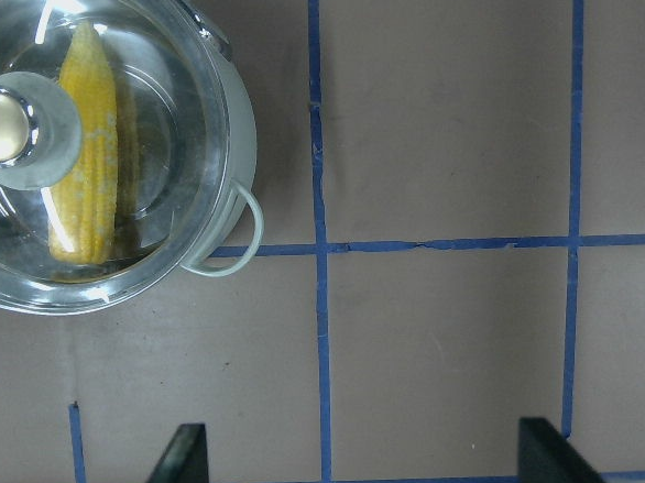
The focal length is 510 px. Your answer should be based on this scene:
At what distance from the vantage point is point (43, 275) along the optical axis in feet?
1.22

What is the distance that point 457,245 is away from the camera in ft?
1.58

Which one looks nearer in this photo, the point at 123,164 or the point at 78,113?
the point at 78,113

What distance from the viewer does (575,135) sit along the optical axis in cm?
46.9

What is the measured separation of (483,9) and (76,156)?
362 mm

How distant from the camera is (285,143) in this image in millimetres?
470

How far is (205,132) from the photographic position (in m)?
0.35

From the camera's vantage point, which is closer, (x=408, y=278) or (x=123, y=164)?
(x=123, y=164)

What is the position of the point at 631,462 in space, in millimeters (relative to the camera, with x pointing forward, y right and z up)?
(504, 307, -220)

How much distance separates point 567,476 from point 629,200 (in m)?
0.44

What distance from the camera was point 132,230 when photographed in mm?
414

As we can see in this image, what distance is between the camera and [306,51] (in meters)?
0.46

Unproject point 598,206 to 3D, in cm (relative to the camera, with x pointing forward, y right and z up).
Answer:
(47.6, 25.6, 3.3)

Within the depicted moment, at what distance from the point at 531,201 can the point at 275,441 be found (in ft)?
1.10

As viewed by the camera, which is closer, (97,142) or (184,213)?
(184,213)

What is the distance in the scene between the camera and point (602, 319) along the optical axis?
0.49m

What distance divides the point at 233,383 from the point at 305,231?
0.16 metres

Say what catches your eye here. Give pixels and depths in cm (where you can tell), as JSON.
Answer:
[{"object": "lid", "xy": [154, 72], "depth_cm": 42.4}, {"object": "corn", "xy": [87, 147]}]
